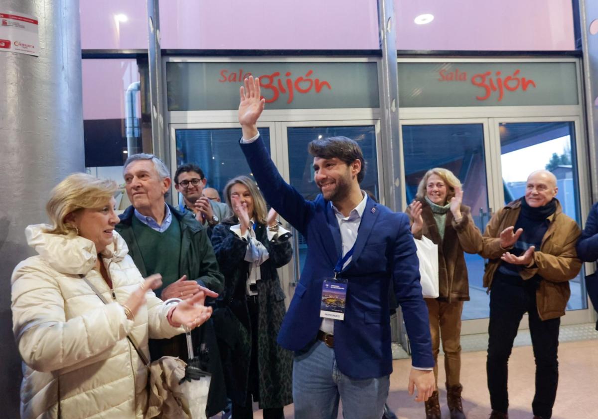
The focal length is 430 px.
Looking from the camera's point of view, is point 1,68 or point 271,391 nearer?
point 1,68

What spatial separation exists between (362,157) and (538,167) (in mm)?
4332

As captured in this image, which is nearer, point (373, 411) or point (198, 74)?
point (373, 411)

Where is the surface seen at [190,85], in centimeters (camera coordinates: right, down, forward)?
(-114, -131, 455)

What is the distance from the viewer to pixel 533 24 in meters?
5.20

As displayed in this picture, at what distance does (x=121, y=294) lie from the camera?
153 cm

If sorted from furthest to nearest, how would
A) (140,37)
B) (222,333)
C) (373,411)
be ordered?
(140,37)
(222,333)
(373,411)

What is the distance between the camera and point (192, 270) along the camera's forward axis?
2293 mm

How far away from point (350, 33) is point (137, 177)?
11.4 ft

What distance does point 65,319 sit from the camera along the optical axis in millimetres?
1322

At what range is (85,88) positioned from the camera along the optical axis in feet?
14.4

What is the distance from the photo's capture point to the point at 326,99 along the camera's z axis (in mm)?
4758

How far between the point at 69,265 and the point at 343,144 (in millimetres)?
1096

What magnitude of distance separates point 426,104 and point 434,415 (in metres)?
3.28

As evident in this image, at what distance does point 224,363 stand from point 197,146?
2.59 metres

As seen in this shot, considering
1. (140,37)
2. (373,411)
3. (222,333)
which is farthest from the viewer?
(140,37)

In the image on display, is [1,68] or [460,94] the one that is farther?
[460,94]

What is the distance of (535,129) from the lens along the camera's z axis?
523cm

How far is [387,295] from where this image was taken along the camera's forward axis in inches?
70.5

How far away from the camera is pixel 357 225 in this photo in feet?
6.08

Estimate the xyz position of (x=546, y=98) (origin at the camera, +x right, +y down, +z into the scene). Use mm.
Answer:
(2951, -1322, 5148)

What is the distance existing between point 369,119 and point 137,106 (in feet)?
8.09

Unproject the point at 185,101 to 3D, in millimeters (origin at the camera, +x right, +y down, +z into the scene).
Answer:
(-1200, -1143, 4551)
